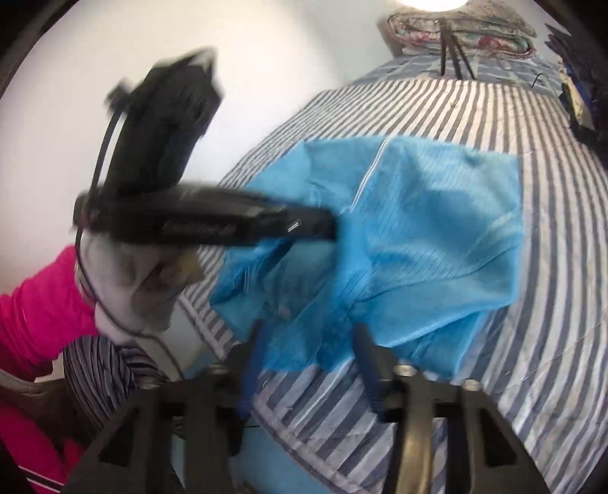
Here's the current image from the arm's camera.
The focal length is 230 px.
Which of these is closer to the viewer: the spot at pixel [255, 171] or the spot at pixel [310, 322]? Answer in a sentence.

That would be the spot at pixel [310, 322].

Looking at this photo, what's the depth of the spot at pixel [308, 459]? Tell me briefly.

15.2 cm.

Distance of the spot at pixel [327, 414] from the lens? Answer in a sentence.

The depth is 17.2 cm.

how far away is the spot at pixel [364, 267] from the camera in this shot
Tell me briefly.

Roughly 18.5 cm from the viewpoint.

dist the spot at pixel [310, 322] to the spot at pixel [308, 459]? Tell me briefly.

About 12.8 cm, straight-line.

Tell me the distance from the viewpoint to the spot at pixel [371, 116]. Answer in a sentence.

Its depth is about 40.1 cm.

